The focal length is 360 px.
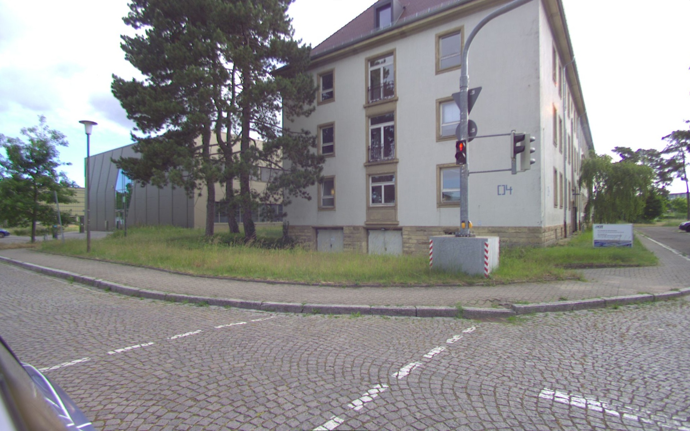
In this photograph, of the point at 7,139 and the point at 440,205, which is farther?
the point at 7,139

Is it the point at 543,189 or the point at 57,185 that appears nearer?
the point at 543,189

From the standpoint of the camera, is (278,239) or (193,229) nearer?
(278,239)

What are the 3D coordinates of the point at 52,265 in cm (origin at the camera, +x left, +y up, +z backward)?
(1008, -176, -1260)

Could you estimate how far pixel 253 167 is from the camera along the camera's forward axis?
58.6 ft

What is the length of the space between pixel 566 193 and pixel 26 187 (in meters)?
34.0

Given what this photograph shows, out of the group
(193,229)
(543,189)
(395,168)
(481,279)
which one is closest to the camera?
(481,279)

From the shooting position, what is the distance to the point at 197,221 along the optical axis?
110ft

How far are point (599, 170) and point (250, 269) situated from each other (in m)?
32.0

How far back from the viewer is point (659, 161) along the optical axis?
7259 centimetres

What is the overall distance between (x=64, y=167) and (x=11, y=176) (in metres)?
3.12

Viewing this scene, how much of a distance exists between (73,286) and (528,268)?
11852 mm

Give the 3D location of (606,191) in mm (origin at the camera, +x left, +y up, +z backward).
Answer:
(-23145, 1942, -31060)

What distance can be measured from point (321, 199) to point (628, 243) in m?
16.3

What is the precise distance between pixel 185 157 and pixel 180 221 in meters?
19.4

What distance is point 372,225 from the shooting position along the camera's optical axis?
21.6 m

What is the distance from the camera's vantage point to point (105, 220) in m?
45.7

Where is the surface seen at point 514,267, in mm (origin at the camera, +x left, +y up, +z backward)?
(-4563, -1350, -9360)

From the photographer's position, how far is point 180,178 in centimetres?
1677

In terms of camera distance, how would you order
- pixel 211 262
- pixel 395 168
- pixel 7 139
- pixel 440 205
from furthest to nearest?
pixel 7 139 → pixel 395 168 → pixel 440 205 → pixel 211 262

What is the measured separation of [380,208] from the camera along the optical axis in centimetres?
2126

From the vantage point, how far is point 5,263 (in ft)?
48.1

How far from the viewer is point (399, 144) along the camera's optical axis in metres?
20.5
